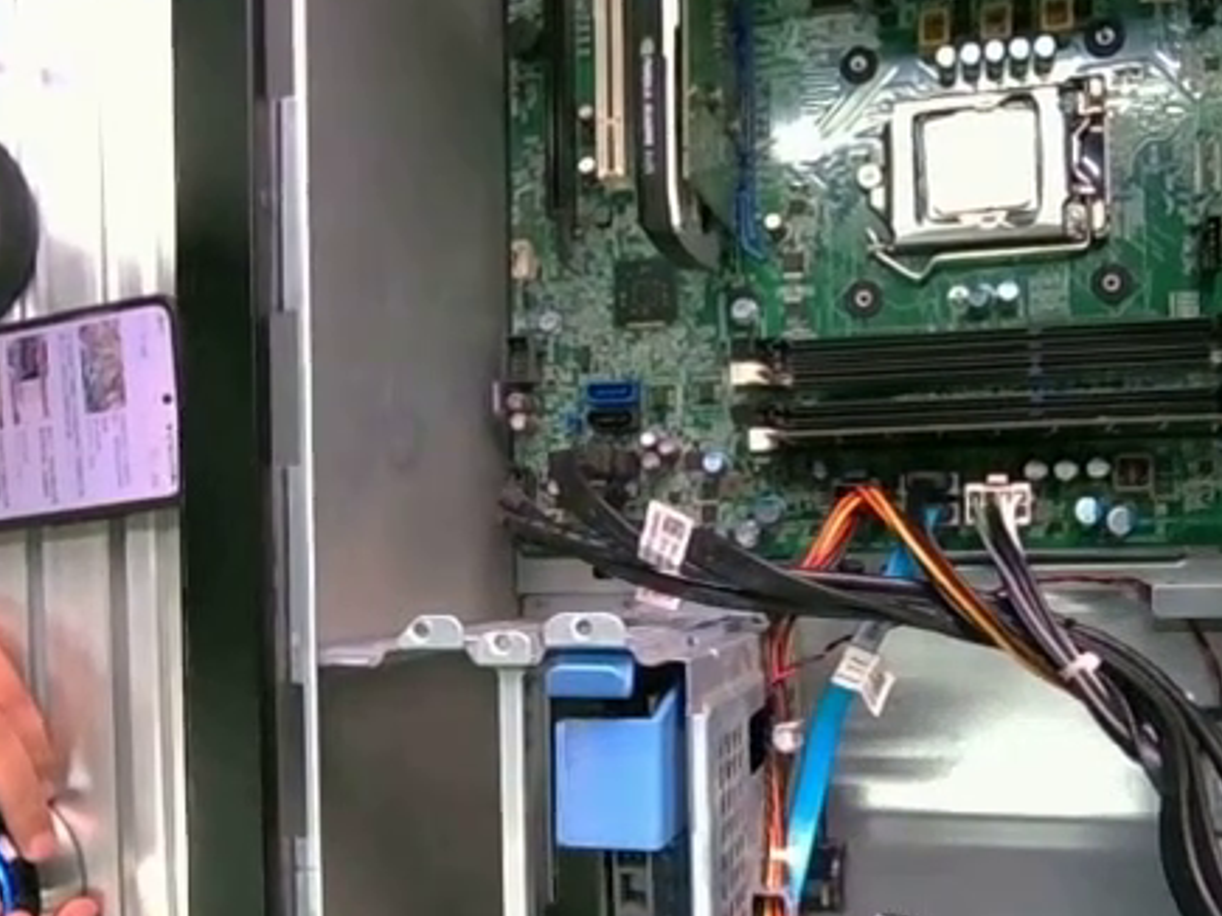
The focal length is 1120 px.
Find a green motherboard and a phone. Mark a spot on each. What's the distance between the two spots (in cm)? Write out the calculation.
Green motherboard: at (900, 155), depth ≈ 34.7 cm
Phone: at (26, 422), depth ≈ 43.4 cm
Difference across the image ≈ 33.7 cm
Depth difference = 43.4 - 34.7 = 8.7 cm
Distance = √(difference across the image² + depth difference²) = √(33.7² + 8.7²) = 34.8 cm
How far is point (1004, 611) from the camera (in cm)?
29.8
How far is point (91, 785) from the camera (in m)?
0.44
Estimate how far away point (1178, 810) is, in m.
0.25
